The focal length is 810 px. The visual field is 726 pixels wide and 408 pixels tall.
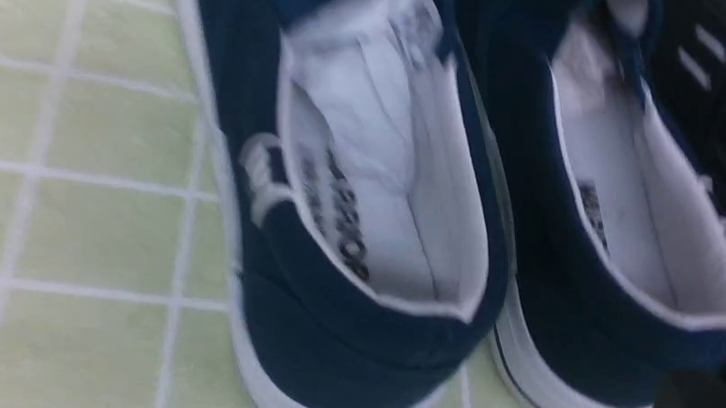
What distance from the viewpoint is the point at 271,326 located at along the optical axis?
218 millimetres

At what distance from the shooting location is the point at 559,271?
243 mm

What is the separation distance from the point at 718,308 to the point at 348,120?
0.433 feet

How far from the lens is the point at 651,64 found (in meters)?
0.348

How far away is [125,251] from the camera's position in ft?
0.847

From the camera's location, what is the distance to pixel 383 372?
204 millimetres

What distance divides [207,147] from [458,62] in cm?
9.3

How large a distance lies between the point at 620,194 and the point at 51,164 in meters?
0.194

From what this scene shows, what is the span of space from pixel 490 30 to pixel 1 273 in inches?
7.13

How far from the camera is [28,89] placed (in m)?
0.277

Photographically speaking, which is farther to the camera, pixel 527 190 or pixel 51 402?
pixel 527 190

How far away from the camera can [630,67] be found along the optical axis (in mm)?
296

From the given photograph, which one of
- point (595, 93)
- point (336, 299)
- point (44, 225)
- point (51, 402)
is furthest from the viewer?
point (595, 93)

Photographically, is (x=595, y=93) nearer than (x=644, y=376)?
No

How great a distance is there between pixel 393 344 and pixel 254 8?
12.0 cm

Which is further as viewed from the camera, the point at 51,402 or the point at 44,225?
the point at 44,225

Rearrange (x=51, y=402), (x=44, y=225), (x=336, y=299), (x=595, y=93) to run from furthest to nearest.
(x=595, y=93) > (x=44, y=225) > (x=51, y=402) > (x=336, y=299)

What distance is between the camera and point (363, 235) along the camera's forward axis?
25.6cm

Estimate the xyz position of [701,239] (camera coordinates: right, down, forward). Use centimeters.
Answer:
(10.8, 1.1, 25.5)

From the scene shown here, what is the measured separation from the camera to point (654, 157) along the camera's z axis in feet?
0.932

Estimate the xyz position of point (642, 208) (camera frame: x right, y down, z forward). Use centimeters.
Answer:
(9.9, 0.2, 28.4)

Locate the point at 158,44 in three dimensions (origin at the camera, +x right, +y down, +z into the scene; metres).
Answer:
(-0.075, -0.058, 0.303)

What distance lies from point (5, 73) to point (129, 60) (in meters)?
0.040
